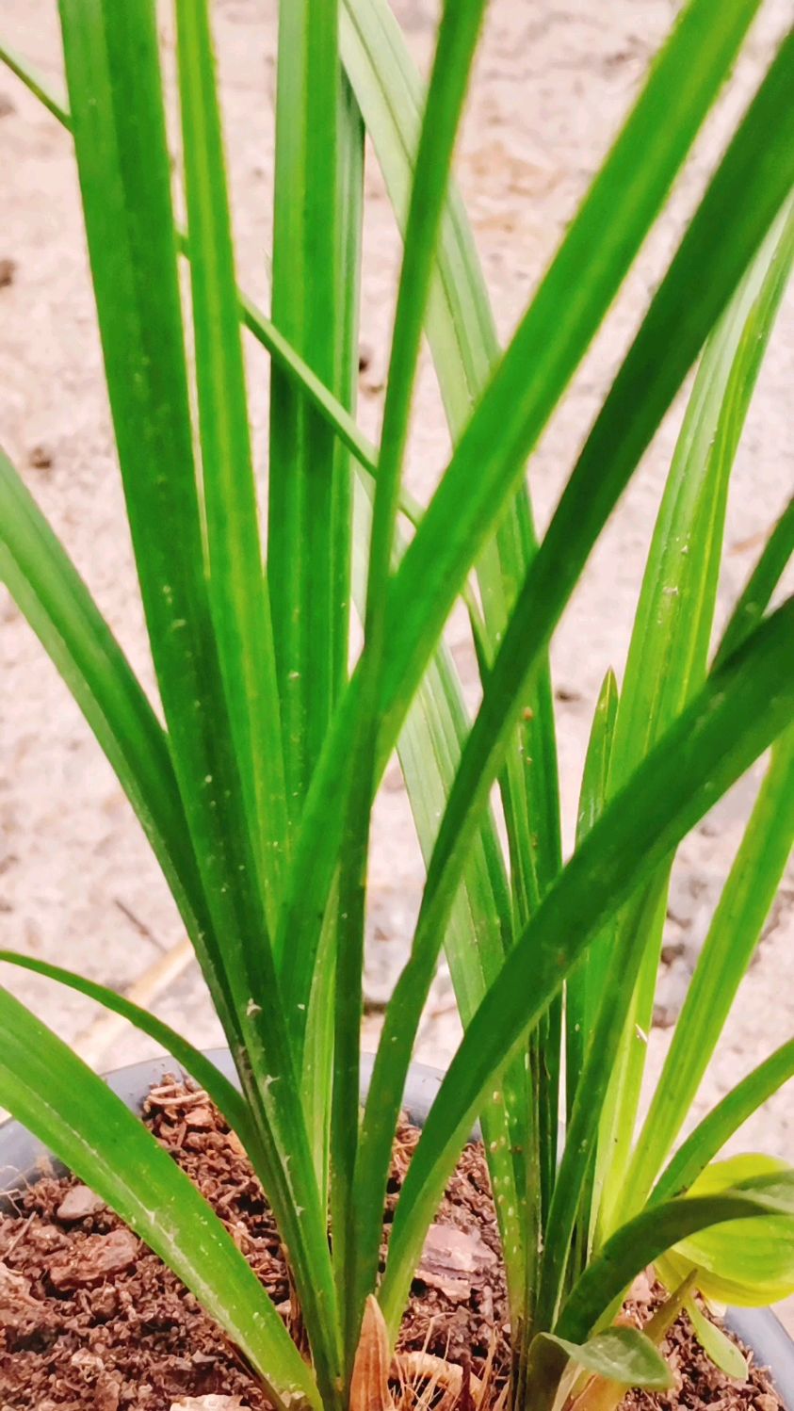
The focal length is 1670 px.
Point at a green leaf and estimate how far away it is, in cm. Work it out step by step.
Position in the image: (478, 889)
Opposite edges: (365, 483), (518, 1301)
Size in pixels = √((518 - 365)² + (1301 - 483)²) = 832 px
True size ≈ 22.1 cm
Depth = focal length × true size / size in pixels = 1670 × 22.1 / 832 = 44.4 cm
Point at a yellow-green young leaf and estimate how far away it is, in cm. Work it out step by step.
Position in the image: (618, 1357)
Opposite edges: (539, 1335), (670, 1371)
Size in pixels = √((670 - 539)² + (1371 - 1335)²) = 136 px
True size ≈ 3.0 cm
Depth = focal length × true size / size in pixels = 1670 × 3.0 / 136 = 36.8 cm
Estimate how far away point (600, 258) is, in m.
0.290
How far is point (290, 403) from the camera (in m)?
0.415
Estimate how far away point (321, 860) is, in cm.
38.4
